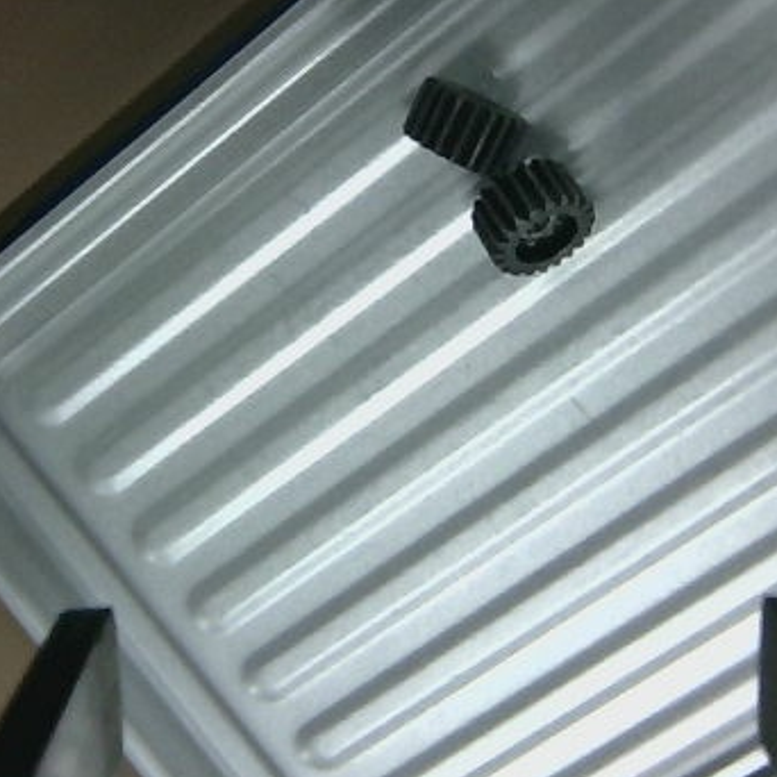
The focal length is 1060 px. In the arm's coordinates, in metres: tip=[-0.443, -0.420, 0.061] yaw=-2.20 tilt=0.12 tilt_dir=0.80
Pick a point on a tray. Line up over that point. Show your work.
Tray: pixel (307, 455)
Spot straight below the gripper: (447, 486)
Gap right in the picture ≈ -0.031 m
Gap up in the picture ≈ 0.006 m
Picture right, in the arm's axes = (cos(yaw), sin(yaw)) = (cos(-2.20), sin(-2.20)) = (-0.589, -0.808)
Picture up, in the arm's axes = (-sin(yaw), cos(yaw)) = (0.808, -0.589)
Move = gap right * picture right + gap up * picture up = -0.031 * (-0.589, -0.808) + 0.006 * (0.808, -0.589) = (0.023, 0.022) m
New position = tip + move = (-0.443, -0.420) + (0.023, 0.022) = (-0.420, -0.398) m
Distance to move = sqrt(0.023^2 + 0.022^2) = 0.032 m
Already lined up (within 0.02 m)? 0.032 >= 0.02, so no
